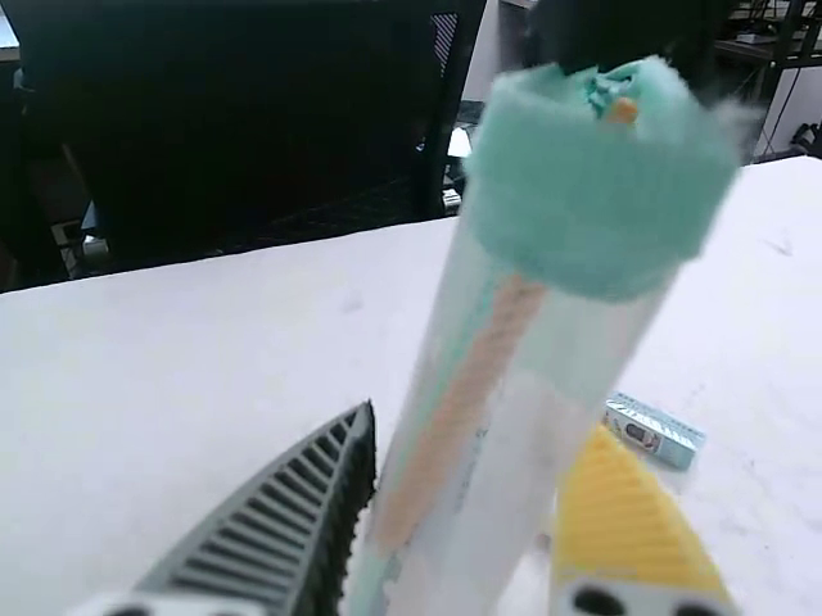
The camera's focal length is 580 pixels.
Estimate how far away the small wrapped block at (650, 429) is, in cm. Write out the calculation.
True span: about 2.3 cm
Opposite edges: (639, 449), (661, 411)
Span in the image = sqrt((661 - 639)^2 + (449 - 411)^2) = 44 px
Distance = focal length * true span / span in the image = 580 * 2.3 / 44 = 30.3 cm
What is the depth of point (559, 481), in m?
0.114
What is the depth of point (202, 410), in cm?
32.4
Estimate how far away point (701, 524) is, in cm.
26.9
